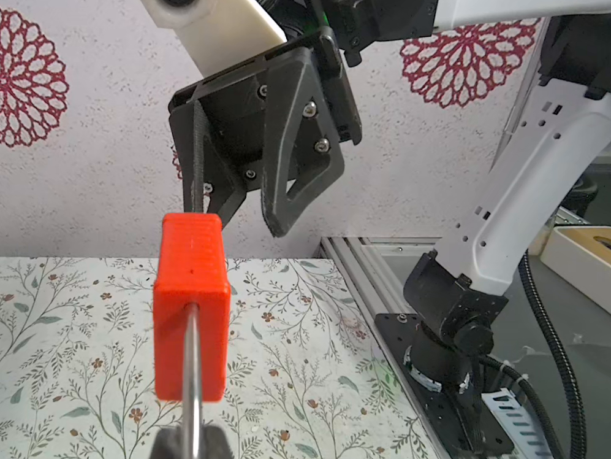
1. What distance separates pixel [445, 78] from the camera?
75.6 centimeters
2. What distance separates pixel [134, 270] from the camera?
64.8 centimeters
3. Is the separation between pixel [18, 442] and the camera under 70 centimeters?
Yep
